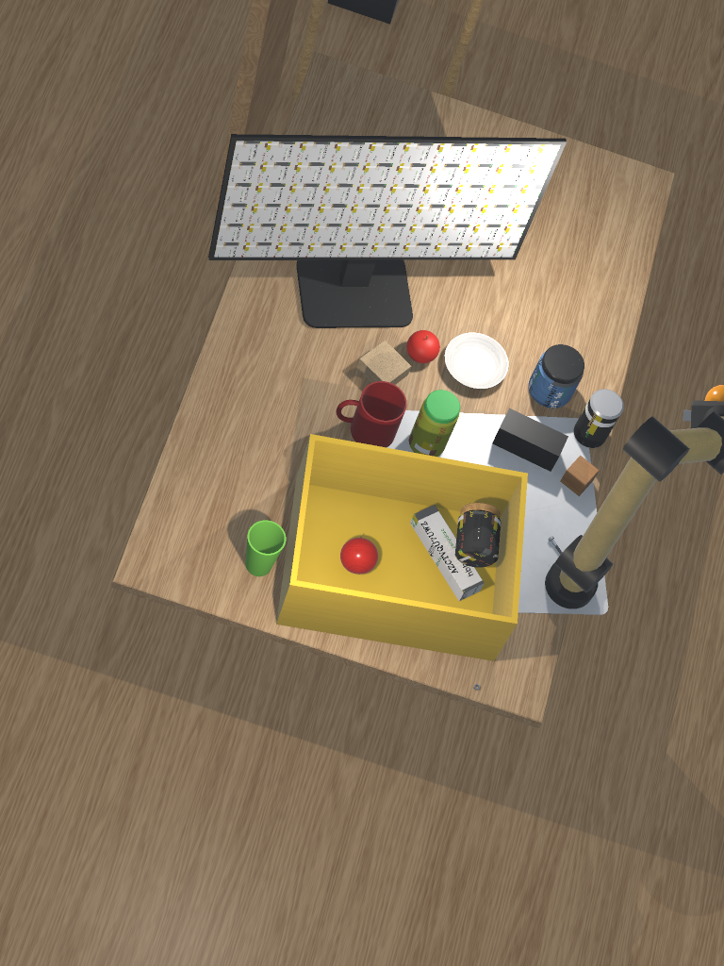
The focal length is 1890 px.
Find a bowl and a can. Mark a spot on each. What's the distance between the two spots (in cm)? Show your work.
Bowl: at (476, 360), depth ≈ 369.8 cm
Can: at (599, 418), depth ≈ 355.6 cm
Difference across the image ≈ 25.2 cm
Depth difference = 369.8 − 355.6 = 14.2 cm
Total distance = √(difference across the image² + depth difference²) = √(25.2² + 14.2²) = 28.9 cm
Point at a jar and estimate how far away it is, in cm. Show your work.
Location: (478, 535)
Edge pixels: (475, 566), (480, 502)
Apparent span = √((480 − 475)² + (566 − 502)²) = 64 px
Real span ≈ 11.6 cm
Depth = focal length × real span / apparent span = 1890 × 11.6 / 64 = 342.6 cm
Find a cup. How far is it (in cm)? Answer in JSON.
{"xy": [263, 546], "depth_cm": 340.0}
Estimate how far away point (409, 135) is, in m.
3.936
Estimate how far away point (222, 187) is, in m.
3.361
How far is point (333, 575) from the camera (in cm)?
342.6
